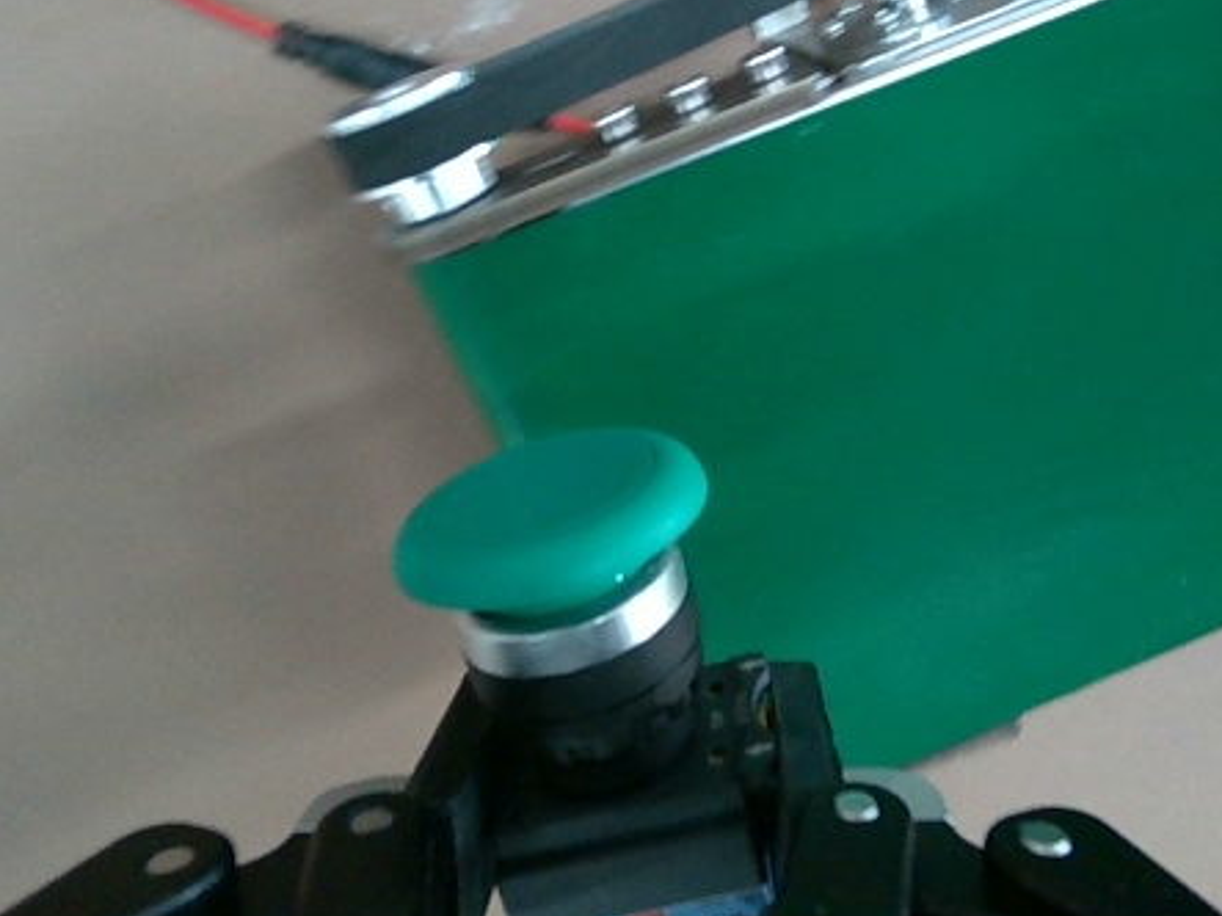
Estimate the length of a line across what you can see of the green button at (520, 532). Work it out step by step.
Real size ≈ 4.0 cm
Endpoints: (394, 564), (705, 487)
Apparent size = √((705 - 394)² + (564 - 487)²) = 320 px
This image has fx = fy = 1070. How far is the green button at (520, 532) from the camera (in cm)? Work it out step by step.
Distance from the camera = focal length × real size / apparent size = 1070 × 4.0 / 320 = 13.4 cm
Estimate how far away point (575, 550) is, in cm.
12.8
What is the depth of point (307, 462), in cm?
26.5
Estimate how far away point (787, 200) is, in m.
0.193
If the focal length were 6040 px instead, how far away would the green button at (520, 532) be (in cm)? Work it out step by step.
Distance from the camera = focal length × real size / apparent size = 6040 × 4.0 / 320 = 75.5 cm
